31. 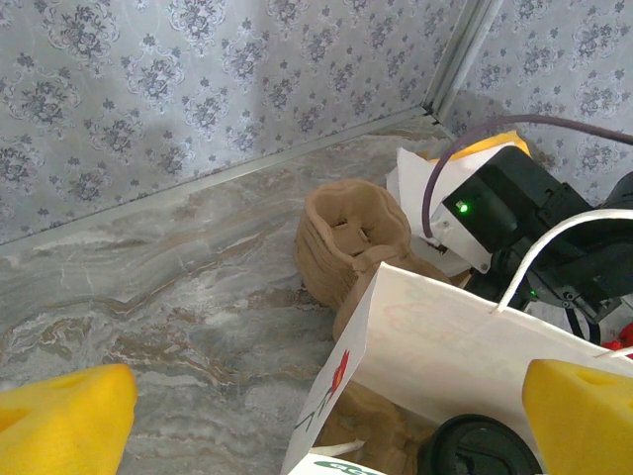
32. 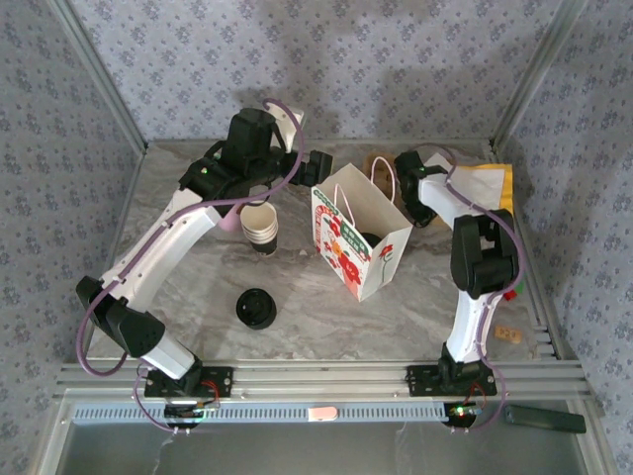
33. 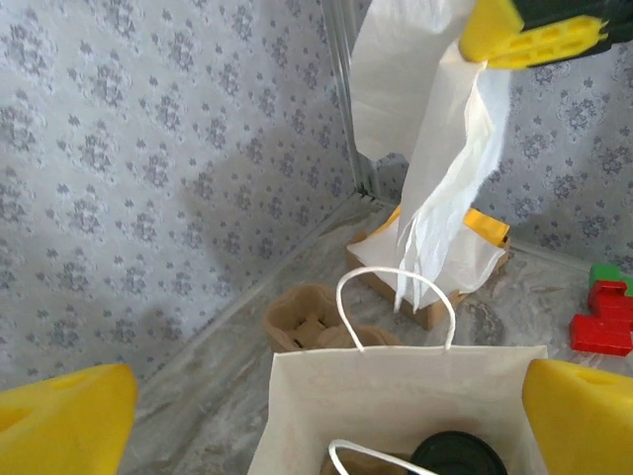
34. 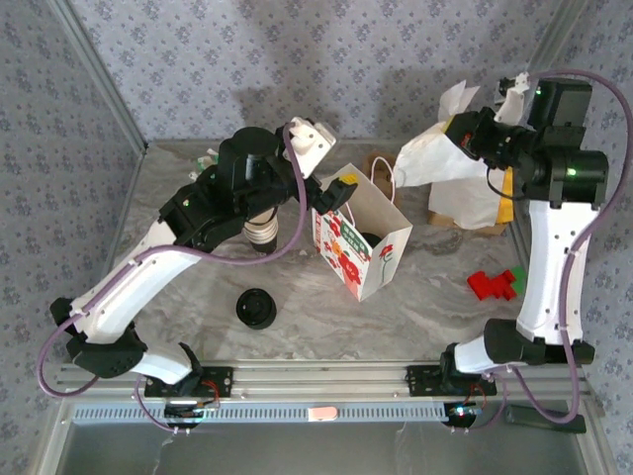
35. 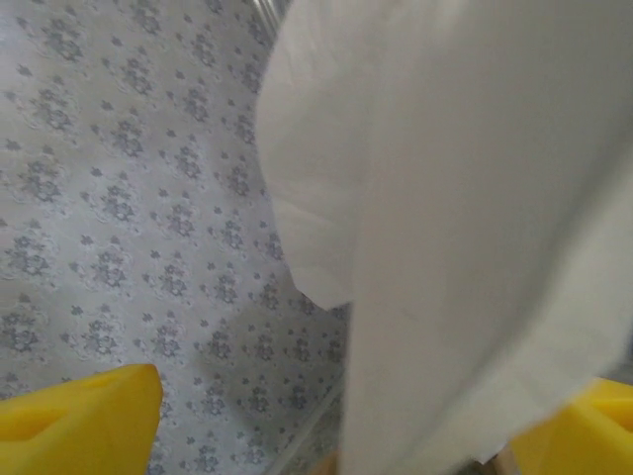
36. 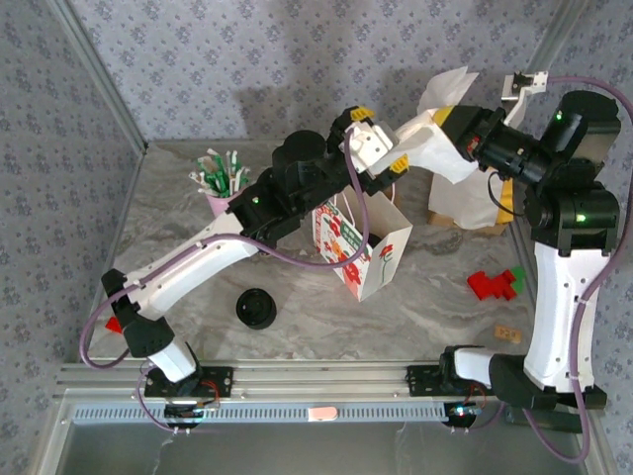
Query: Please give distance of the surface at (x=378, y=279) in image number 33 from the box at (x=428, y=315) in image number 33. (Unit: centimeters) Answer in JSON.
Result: {"result_cm": 10.4}
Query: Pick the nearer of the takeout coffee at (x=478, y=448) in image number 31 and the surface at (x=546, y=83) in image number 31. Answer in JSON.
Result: {"result": "takeout coffee at (x=478, y=448) in image number 31"}
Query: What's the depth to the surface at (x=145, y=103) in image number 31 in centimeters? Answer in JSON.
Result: {"result_cm": 46.5}
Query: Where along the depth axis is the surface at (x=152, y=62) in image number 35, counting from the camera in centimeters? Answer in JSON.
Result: {"result_cm": 53.3}
